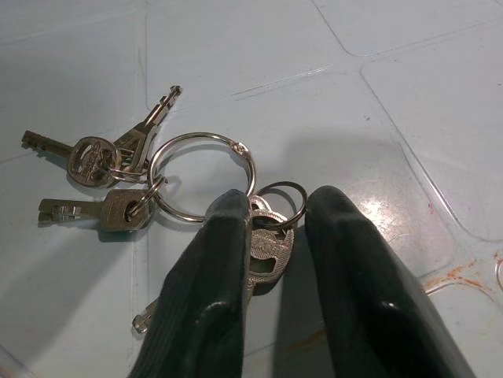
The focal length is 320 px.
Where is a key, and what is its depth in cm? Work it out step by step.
Pixel: (111, 210)
Endpoints: (38, 210), (150, 210)
Apparent size = 150 - 38 = 112 px
Real size: about 4.0 cm
Distance from the camera = focal length * real size / apparent size = 320 * 4.0 / 112 = 11.4 cm
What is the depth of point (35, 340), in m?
0.10
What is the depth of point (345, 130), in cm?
12.8
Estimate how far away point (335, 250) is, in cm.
8.1
